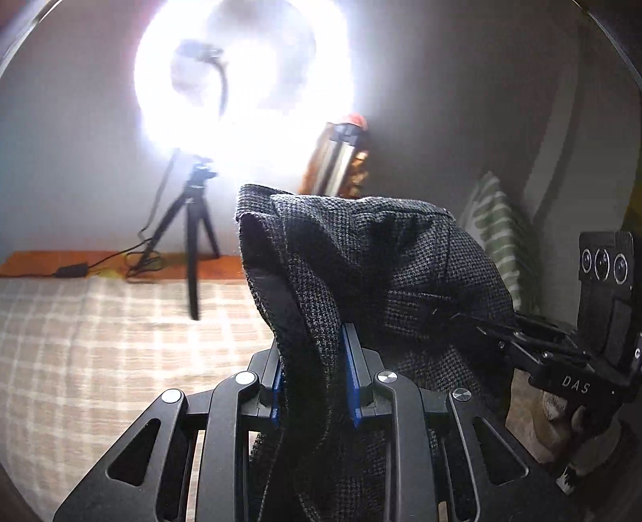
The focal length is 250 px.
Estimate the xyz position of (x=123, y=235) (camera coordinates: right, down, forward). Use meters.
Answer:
(-0.337, -0.054, 0.333)

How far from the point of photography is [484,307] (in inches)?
4.54

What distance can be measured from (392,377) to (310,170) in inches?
15.77

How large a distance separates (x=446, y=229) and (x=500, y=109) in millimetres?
809

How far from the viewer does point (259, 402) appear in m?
0.071

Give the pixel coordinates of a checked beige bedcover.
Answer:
[100,341]

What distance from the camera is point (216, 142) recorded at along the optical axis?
270mm

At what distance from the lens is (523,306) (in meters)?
0.574

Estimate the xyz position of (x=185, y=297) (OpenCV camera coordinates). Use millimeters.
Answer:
(-196, 46, 332)

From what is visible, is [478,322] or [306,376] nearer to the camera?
[306,376]

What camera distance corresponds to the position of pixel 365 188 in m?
0.502

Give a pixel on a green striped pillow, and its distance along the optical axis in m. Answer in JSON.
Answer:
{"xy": [498, 229], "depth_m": 0.625}

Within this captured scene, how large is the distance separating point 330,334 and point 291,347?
1.8 cm

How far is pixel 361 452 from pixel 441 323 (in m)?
0.082

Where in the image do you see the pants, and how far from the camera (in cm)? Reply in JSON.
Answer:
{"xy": [361, 261], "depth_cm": 12.1}

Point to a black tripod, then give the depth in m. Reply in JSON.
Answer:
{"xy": [193, 241], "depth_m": 0.302}

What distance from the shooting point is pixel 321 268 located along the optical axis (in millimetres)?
111

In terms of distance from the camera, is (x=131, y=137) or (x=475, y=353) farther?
(x=131, y=137)

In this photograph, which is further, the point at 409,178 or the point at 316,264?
the point at 409,178

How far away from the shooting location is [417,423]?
2.17 inches

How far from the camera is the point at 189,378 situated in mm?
235
